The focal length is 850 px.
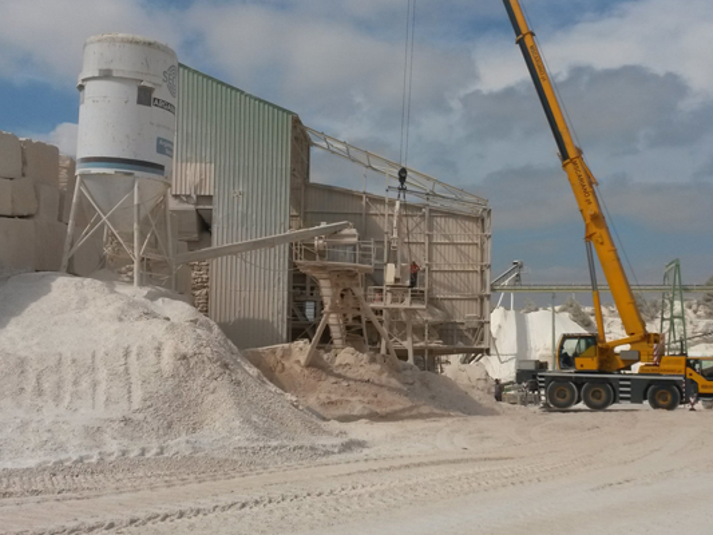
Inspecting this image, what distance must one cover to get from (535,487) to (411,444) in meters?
4.75

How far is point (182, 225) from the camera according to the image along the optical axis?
3031 cm

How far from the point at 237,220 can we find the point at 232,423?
16.8 metres

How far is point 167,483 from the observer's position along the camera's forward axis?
11.3 metres

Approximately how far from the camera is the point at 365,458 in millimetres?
14398

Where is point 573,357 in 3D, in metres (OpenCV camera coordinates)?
(7.41, 3.09, 29.12)

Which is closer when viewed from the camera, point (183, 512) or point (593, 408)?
point (183, 512)

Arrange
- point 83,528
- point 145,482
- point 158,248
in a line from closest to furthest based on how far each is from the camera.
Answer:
1. point 83,528
2. point 145,482
3. point 158,248

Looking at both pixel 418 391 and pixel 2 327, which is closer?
pixel 2 327

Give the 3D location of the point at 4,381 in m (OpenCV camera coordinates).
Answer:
(-5.64, 1.84, 13.72)

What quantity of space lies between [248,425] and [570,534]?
6833mm

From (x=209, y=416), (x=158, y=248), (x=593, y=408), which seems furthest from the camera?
(x=593, y=408)

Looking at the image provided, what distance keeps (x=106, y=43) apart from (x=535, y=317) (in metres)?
52.0

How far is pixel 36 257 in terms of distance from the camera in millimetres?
20664

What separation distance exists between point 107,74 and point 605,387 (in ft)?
60.6

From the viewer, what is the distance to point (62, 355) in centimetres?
1479

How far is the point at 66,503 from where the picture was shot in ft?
32.2

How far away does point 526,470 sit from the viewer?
532 inches

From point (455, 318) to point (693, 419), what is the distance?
38.7 feet

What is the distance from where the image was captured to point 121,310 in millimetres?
16627

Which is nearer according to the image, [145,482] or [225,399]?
[145,482]

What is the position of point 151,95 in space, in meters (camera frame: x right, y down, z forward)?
(-4.86, -4.08, 20.28)

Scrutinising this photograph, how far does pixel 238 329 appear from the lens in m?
29.9
